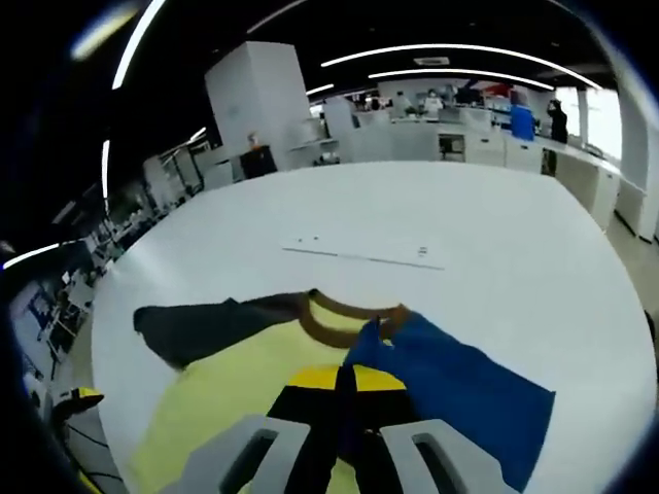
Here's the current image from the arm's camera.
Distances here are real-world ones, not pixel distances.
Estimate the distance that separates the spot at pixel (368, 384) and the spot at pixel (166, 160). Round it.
Approximately 578 cm
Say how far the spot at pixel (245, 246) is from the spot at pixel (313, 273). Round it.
Approximately 22 cm
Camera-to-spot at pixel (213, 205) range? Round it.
Approximately 93 cm
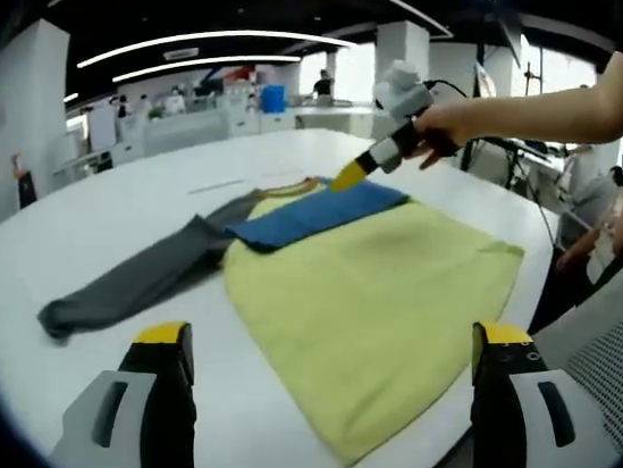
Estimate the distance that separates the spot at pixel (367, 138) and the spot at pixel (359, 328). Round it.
Approximately 330 cm
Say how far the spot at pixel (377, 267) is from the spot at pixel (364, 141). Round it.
Approximately 79 cm
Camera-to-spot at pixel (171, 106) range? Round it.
Approximately 428 cm
